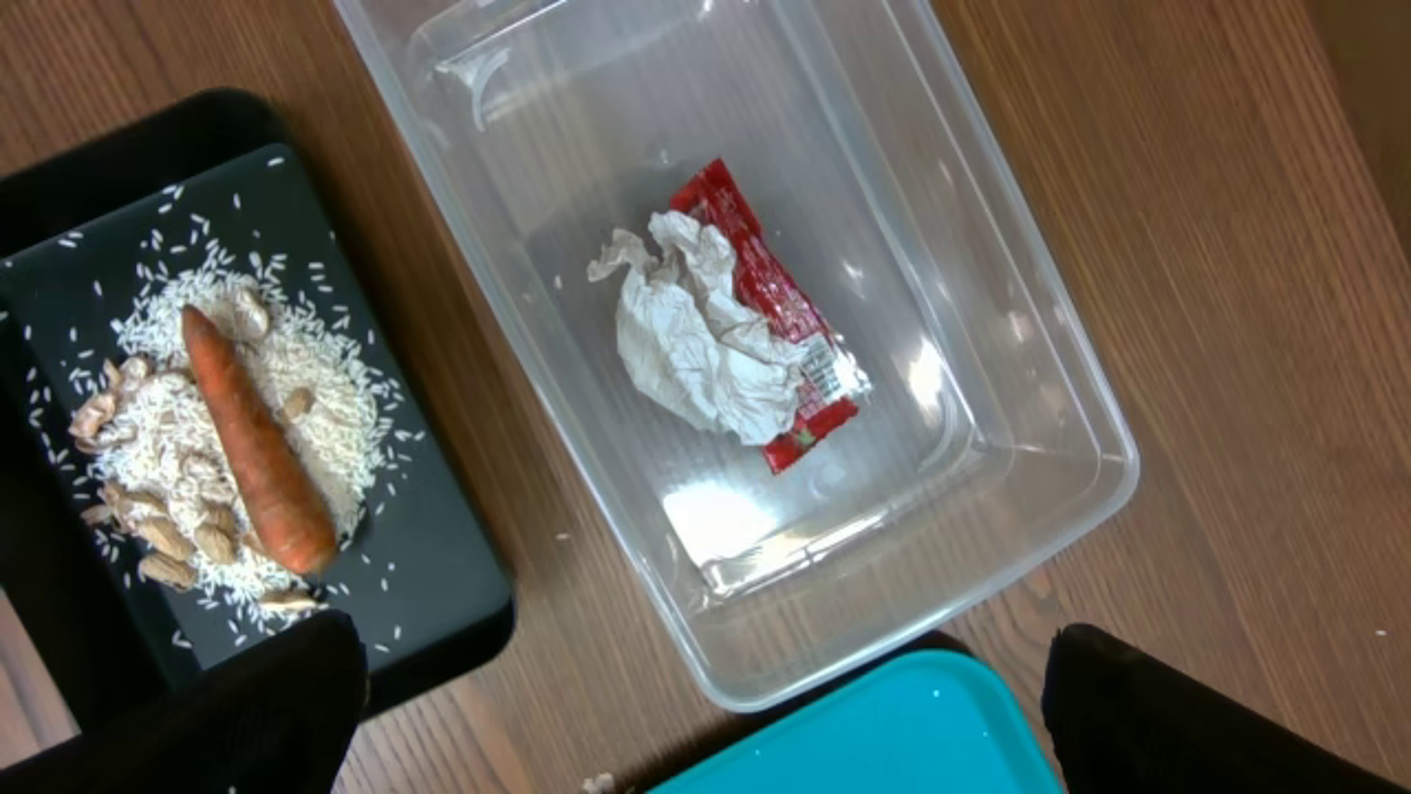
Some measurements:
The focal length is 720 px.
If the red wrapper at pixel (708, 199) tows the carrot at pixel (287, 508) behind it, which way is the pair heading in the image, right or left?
Right
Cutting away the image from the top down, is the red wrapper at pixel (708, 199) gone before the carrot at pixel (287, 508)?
Yes
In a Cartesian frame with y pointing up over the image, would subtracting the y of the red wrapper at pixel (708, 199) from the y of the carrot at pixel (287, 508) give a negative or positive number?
Negative
